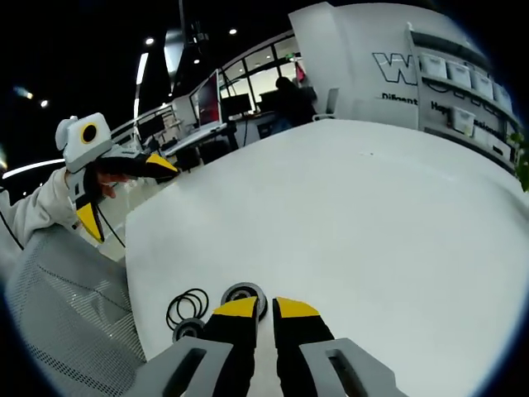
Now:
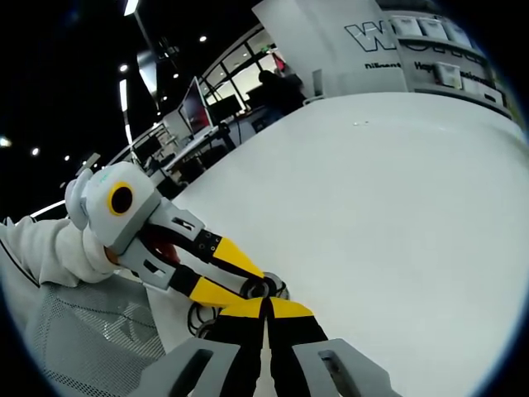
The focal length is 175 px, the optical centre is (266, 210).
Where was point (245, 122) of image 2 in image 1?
[251, 124]
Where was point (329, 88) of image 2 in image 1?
[342, 109]
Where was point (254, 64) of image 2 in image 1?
[275, 68]
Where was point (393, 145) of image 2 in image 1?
[394, 181]
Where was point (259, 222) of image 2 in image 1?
[253, 230]
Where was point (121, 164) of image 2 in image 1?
moved
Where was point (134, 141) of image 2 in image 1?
[139, 116]
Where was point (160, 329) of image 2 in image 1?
[136, 316]
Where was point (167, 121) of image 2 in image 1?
[176, 104]
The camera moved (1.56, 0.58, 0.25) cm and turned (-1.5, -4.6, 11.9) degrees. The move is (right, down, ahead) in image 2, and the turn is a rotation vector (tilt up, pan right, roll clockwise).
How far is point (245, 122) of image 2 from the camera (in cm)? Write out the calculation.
Same point in image 1: (251, 124)
Lens distortion: too large to triangulate
Depth by eye ≈ 182.7 cm
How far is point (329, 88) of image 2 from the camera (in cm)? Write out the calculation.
Same point in image 1: (342, 109)
Lens distortion: too large to triangulate
Depth by eye ≈ 153.7 cm
